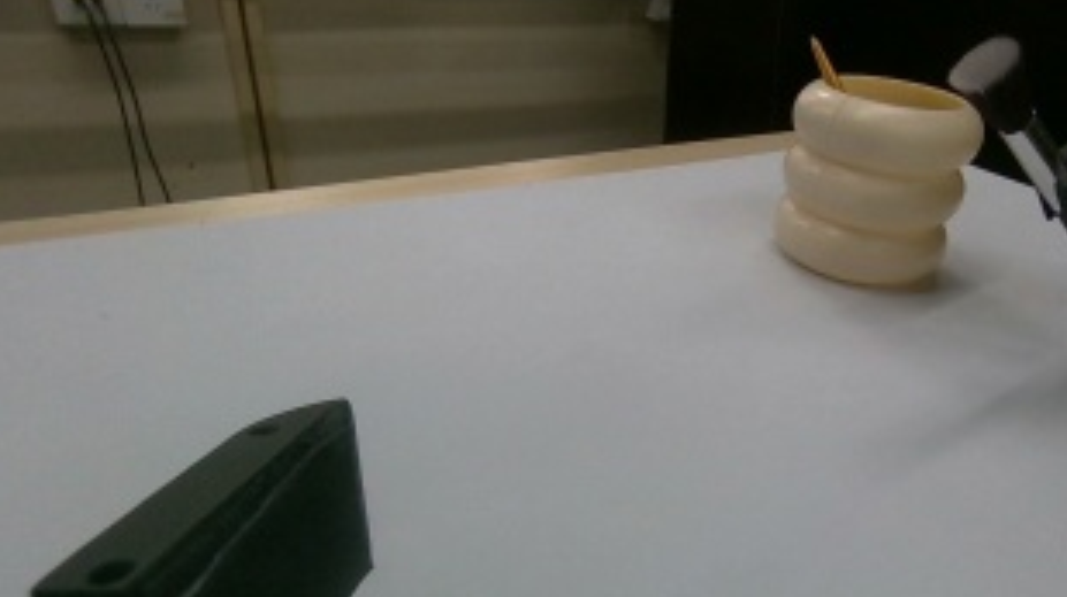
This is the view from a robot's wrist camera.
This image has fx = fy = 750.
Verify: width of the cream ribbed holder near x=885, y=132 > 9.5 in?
No
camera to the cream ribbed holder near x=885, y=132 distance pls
Roughly 37.6 cm from the viewpoint.
